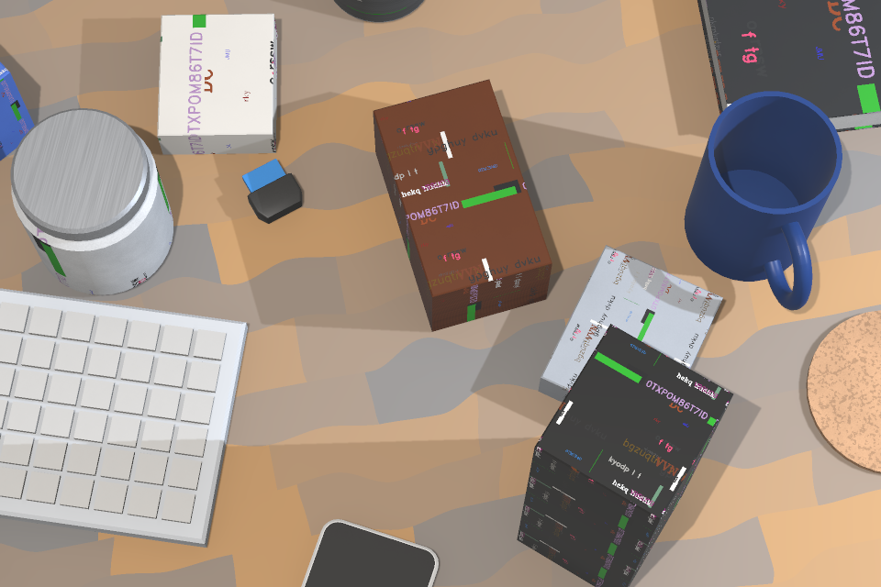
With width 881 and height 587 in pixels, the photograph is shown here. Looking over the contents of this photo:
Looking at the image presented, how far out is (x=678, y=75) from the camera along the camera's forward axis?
46.88 inches

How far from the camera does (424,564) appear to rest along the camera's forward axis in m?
1.082

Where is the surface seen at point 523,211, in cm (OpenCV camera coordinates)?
(4.6, -4.6, 109.4)

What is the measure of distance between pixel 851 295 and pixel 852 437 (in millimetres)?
87

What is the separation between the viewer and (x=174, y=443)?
109.8cm

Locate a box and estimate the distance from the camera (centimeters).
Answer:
(462, 204), 109.5 centimeters

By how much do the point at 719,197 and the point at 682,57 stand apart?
16.0cm

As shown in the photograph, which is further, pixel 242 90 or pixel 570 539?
pixel 242 90

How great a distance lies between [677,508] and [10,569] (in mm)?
372

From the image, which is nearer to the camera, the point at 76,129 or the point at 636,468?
the point at 636,468

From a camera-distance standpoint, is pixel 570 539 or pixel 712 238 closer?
pixel 570 539

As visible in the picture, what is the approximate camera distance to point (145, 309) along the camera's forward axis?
3.692 ft

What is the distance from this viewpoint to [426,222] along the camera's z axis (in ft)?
3.582

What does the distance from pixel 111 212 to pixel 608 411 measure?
308 mm

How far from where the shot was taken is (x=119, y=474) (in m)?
1.089

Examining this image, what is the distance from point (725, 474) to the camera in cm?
110.8

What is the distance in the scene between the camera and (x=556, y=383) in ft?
3.596

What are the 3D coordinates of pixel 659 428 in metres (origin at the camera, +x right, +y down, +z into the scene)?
(0.101, 0.063, 0.909)
